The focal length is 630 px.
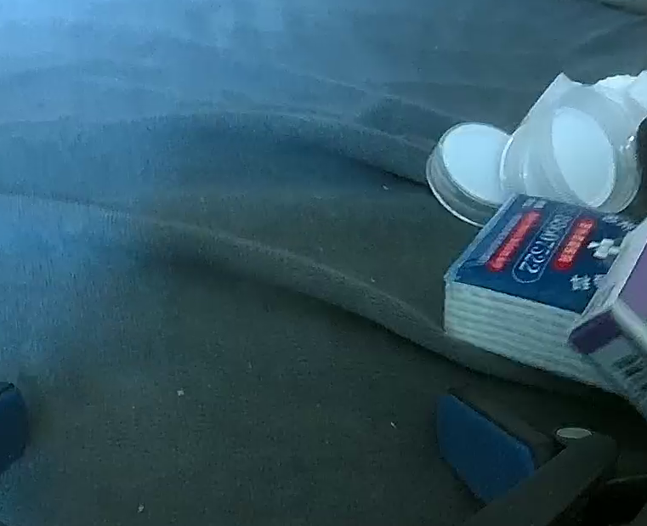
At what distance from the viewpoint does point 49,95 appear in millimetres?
255

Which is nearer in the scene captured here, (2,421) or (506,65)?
(2,421)

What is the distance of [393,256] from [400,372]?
0.043m

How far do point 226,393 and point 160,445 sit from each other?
21 mm

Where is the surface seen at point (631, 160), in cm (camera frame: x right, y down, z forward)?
(9.9, -3.1, 18.4)

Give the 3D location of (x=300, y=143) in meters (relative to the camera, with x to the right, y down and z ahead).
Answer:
(-0.008, -0.042, 0.222)

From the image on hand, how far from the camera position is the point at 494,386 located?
155 mm

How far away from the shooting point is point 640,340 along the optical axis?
12.6 centimetres

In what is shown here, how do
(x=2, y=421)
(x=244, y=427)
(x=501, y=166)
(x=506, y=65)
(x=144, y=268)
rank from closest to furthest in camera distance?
(x=2, y=421), (x=244, y=427), (x=144, y=268), (x=501, y=166), (x=506, y=65)

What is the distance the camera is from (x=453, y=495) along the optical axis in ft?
0.426

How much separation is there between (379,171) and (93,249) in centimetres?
10.1

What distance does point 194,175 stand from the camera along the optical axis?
0.662ft

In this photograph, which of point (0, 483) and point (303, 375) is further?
point (303, 375)

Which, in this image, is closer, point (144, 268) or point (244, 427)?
point (244, 427)

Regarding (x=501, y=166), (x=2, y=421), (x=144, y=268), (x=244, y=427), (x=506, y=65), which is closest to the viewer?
(x=2, y=421)

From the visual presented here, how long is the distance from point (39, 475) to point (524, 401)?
0.114m

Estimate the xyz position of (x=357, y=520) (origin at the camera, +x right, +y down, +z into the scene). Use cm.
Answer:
(0.8, 5.3, 12.4)

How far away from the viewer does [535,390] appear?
6.10 inches

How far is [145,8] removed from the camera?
14.00 inches

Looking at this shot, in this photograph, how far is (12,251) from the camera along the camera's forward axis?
0.166 m

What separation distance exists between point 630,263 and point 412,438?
65 mm

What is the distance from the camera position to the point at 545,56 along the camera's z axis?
0.356 meters

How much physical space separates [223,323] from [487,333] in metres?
0.067
